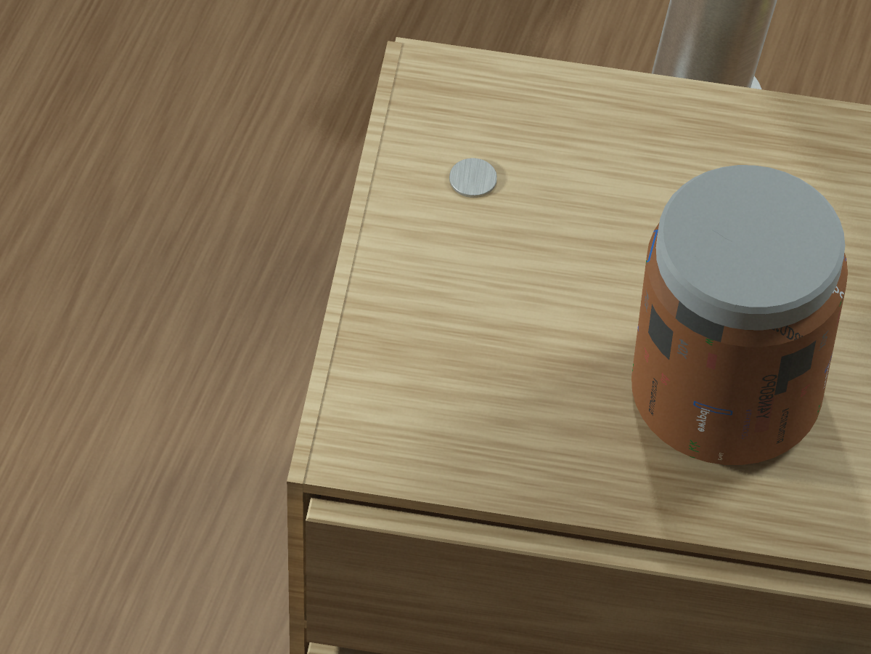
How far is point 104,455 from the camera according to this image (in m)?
1.875

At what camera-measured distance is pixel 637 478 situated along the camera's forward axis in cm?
146.4

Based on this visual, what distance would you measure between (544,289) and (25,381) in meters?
0.472

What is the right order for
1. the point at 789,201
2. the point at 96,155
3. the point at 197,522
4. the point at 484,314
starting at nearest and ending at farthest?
1. the point at 789,201
2. the point at 484,314
3. the point at 197,522
4. the point at 96,155

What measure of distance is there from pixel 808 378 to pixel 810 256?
60mm

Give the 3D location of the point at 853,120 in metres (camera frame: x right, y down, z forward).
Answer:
(0.192, -0.094, 1.582)

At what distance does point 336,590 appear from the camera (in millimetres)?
1501

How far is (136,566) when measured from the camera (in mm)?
1834

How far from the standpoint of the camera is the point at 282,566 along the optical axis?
1.836 metres

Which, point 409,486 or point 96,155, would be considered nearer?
point 409,486

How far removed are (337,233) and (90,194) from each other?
14.5 centimetres

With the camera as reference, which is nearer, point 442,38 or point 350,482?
point 350,482

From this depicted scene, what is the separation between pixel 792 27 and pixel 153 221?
1.331 ft

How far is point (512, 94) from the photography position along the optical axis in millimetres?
1586

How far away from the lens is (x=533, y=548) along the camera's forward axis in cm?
145.3

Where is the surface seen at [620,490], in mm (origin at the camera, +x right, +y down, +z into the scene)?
(78, 69, 1460)

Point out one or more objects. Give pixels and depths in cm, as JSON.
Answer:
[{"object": "coin", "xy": [472, 177], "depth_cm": 155.4}]

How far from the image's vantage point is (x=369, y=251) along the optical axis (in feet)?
5.023
